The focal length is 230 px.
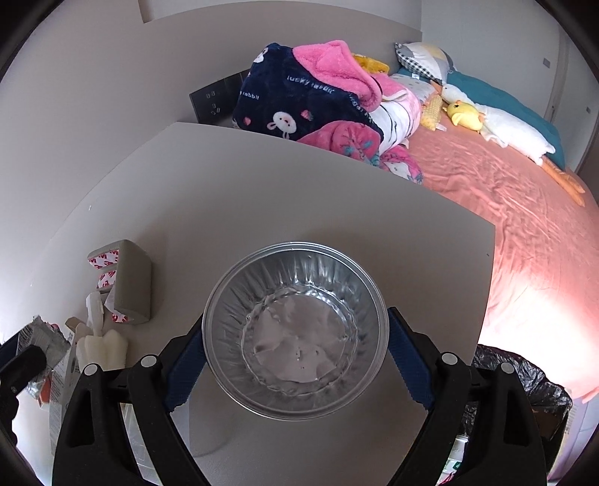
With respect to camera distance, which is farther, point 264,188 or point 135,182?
point 135,182

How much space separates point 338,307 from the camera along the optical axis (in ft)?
0.38

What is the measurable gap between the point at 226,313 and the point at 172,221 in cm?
12.4

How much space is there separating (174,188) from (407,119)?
61.9 cm

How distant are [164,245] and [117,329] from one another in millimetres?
81

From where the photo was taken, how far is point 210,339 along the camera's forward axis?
0.296 feet

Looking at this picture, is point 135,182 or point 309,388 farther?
point 135,182

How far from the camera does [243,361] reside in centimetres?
10.2

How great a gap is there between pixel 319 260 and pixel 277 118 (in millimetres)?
320

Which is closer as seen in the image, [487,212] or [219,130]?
[219,130]

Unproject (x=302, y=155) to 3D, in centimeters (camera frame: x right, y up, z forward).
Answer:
(0.2, 9.5, 21.3)

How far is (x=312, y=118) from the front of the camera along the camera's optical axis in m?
0.32

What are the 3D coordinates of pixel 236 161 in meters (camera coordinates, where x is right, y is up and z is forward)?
(-0.066, 0.094, 0.219)

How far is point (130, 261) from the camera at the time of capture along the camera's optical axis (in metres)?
0.13

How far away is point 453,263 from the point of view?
13.8 cm

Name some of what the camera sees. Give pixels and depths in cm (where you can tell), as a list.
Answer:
- black bag [541, 388]
- pink sheet [505, 206]
- round foil cup [296, 329]: 11.6 cm

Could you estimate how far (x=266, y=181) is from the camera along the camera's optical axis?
19.6 cm

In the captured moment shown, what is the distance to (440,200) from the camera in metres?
0.17
